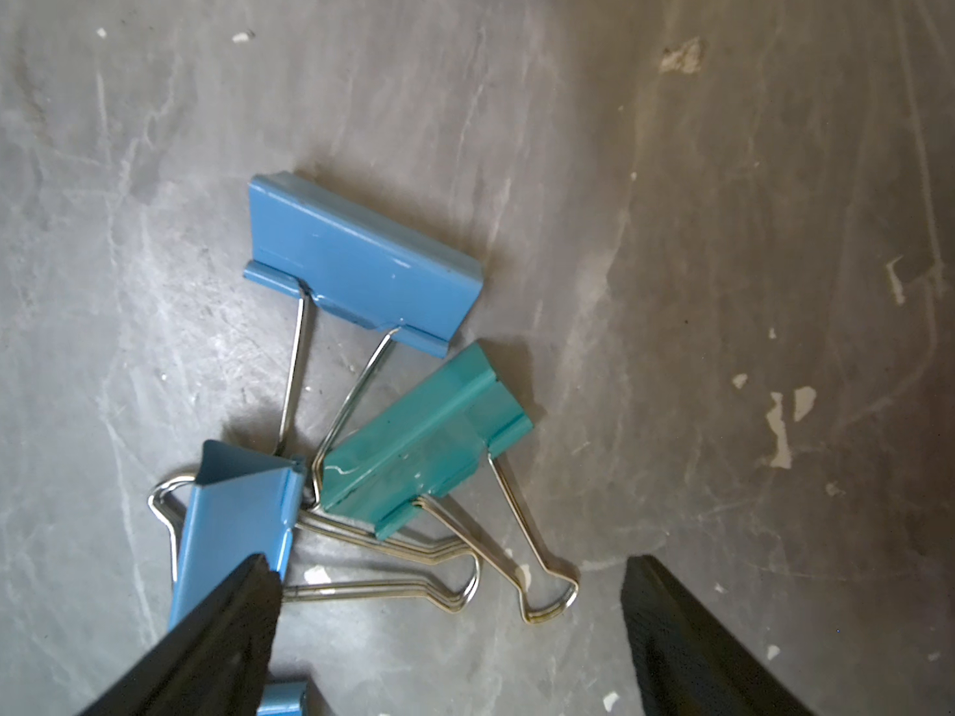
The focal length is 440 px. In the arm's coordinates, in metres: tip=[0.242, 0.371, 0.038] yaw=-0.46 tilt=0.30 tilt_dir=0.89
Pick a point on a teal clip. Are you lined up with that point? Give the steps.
Teal clip: at (419, 454)
Going straight down, the gripper lands at: (439, 505)
Gap right in the image ≈ -0.005 m
Gap up in the image ≈ 0.017 m
Image right, in the arm's axes = (cos(yaw), sin(yaw)) = (cos(-0.46), sin(-0.46)) = (0.896, -0.444)
Image up, in the arm's axes = (-sin(yaw), cos(yaw)) = (0.444, 0.896)
Move = gap right × image right + gap up × image up = -0.005 × (0.896, -0.444) + 0.017 × (0.444, 0.896) = (0.003, 0.017) m
Target = tip + move = (0.242, 0.371) + (0.003, 0.017) = (0.245, 0.388) m
Length of the move = √(0.003² + 0.017²) = 0.017 m
Lined up (within 0.02 m)? 0.017 < 0.02, so yes
